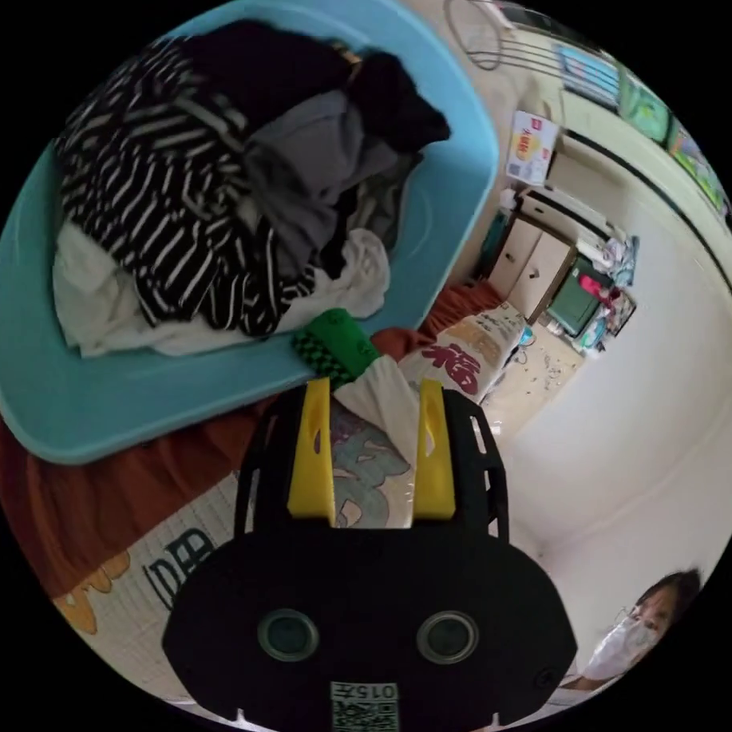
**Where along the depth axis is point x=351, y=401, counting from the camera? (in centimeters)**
about 22.8 cm

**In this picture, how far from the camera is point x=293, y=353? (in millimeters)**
about 259 mm

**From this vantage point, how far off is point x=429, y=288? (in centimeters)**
about 34.9 cm

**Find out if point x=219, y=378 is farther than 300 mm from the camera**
no

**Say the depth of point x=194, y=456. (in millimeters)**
about 152 mm

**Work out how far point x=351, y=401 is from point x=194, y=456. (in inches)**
about 6.3 in

